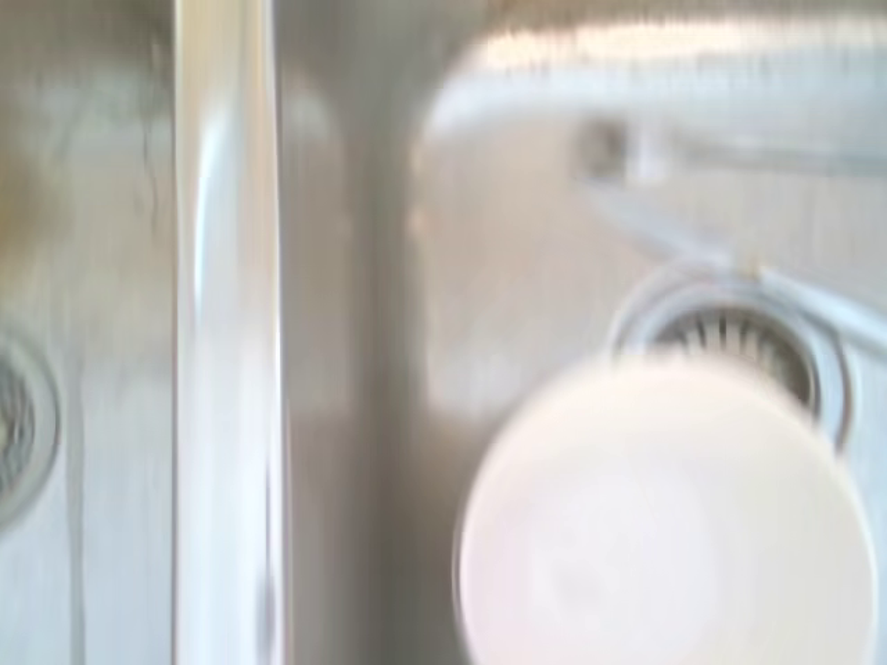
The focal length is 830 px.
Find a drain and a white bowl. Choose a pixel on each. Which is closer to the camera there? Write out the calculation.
Drain: at (718, 315), depth ≈ 45.2 cm
White bowl: at (663, 516), depth ≈ 35.2 cm
Depths: 35.2 < 45.2
Answer: white bowl
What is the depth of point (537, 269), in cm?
45.4
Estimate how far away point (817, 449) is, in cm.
33.7
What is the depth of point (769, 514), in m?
0.345
